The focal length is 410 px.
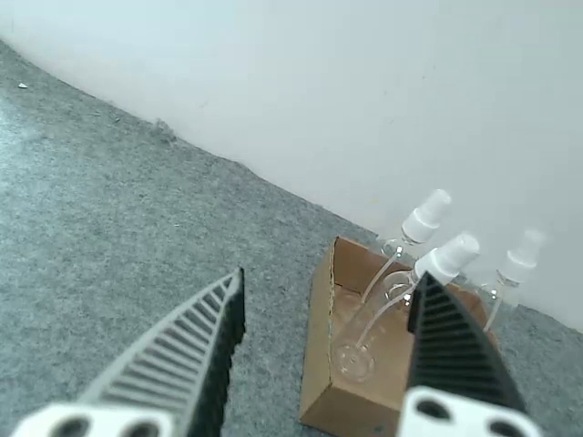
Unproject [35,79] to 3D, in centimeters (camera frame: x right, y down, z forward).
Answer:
(-29.5, -16.3, 47.6)

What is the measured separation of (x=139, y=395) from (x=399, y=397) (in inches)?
11.79

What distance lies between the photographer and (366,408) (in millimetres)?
259

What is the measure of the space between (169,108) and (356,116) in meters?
0.220

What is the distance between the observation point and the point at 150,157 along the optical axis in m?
0.451

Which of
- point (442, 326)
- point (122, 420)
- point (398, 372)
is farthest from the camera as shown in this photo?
point (398, 372)

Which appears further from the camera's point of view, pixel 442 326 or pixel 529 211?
pixel 529 211

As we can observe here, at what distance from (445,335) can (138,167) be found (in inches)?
15.48

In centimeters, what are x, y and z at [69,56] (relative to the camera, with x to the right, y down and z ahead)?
(-25.9, -19.2, 48.2)

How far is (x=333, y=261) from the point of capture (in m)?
0.387

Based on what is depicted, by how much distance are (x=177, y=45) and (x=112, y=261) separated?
0.257 metres

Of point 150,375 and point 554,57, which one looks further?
point 554,57

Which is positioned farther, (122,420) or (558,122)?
(558,122)

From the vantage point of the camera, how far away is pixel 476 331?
0.096 metres

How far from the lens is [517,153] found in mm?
439

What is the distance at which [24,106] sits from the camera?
0.430m

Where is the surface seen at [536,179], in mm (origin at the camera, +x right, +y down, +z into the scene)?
(266, -44, 449)

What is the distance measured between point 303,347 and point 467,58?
31.5cm

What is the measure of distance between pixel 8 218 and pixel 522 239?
0.397 m

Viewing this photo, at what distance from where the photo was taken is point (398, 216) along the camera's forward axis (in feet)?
1.652

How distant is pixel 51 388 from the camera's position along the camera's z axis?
0.782 ft

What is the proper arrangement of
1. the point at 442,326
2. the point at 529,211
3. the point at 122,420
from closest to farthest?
the point at 122,420
the point at 442,326
the point at 529,211

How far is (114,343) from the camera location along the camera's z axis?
27.4 centimetres
